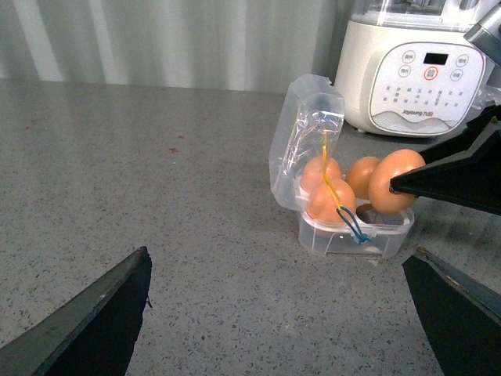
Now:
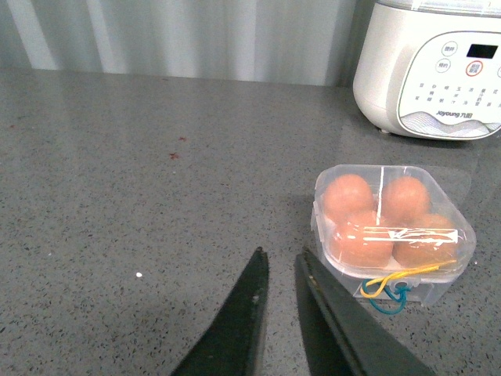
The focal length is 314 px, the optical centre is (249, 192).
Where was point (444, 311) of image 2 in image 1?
[400, 261]
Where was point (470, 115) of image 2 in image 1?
[431, 113]
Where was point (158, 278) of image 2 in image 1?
[163, 240]
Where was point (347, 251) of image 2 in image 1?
[318, 211]
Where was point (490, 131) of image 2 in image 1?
[449, 128]
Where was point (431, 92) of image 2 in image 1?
[397, 94]
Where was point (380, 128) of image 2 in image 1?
[357, 128]
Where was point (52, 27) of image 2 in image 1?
[59, 43]
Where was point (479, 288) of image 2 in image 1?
[429, 245]
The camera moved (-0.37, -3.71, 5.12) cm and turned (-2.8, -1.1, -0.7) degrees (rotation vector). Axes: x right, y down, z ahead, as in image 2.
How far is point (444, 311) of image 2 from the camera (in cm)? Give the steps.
In image 1: (400, 261)
Lens distortion: small
Without the rotation = (400, 261) rotated by (2.8, 1.1, 0.7) degrees = (405, 248)
Parallax in y = 248 − 311 = -63 px
Pixels from centre = 248 − 192 = 56 px
Depth = (focal length × move down − pixels from centre × move ahead) / parallax = (314 × (-3.71) − 56 × 5.12) / (-63) = (-1164.94 − 286.72) / (-63) = -1451.66 / (-63) = 23.0 cm
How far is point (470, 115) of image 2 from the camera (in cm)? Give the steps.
In image 1: (431, 113)
Lens distortion: small
Without the rotation = (431, 113) rotated by (2.8, 1.1, 0.7) degrees = (443, 98)
Parallax in x = 443 − 470 = -27 px
Pixels from centre = 443 − 249 = 194 px
Depth = (focal length × move right − pixels from centre × move ahead) / parallax = (314 × (-0.37) − 194 × 5.12) / (-27) = (-116.18 − 993.28) / (-27) = -1109.46 / (-27) = 41.1 cm
